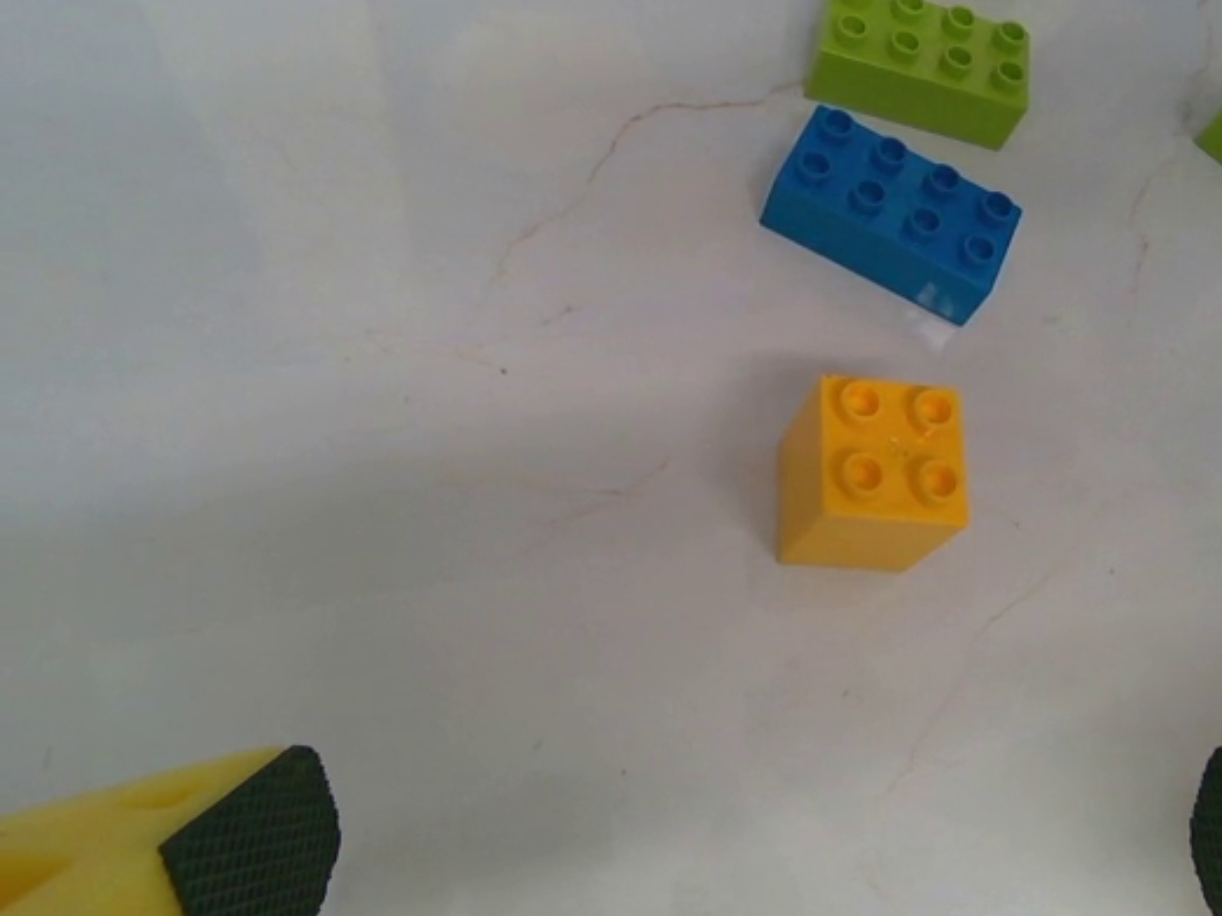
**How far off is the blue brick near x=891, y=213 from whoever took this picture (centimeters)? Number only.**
24.0

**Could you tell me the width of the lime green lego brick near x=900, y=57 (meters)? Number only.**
0.035

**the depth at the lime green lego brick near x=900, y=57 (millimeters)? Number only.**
261

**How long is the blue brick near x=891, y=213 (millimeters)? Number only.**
61

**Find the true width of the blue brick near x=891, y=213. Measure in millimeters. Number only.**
34

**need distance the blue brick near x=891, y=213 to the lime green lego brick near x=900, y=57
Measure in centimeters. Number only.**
5.5

